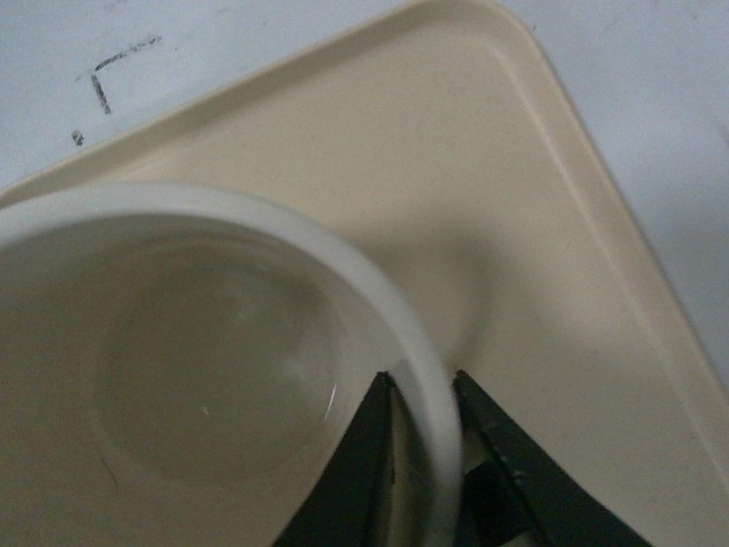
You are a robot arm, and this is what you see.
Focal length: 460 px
How far does pixel (695,370) lie from the point of view of this shot?
A: 34 centimeters B: 16 centimeters
-> B: 16 centimeters
How far does the plate at (477,171) lie from the point of view of this shot?
A: 9 centimeters B: 17 centimeters
-> B: 17 centimeters
For the mug at (218,342) and pixel (494,163), whose distance to the camera is larger?
A: pixel (494,163) B: the mug at (218,342)
-> A: pixel (494,163)
From this vantage point, how far off is pixel (417,366)?
A: 8 centimeters B: 16 centimeters
-> A: 8 centimeters
For pixel (563,127) and pixel (281,350), how much farther from the camera is the first?
A: 5 centimeters B: 3 centimeters
-> B: 3 centimeters
What is the depth value of pixel (90,100)?
A: 17 centimeters B: 11 centimeters
-> A: 17 centimeters
How far off is pixel (653,481) from whoever took this picture?
A: 9 centimeters B: 29 centimeters C: 5 centimeters D: 16 centimeters
-> D: 16 centimeters
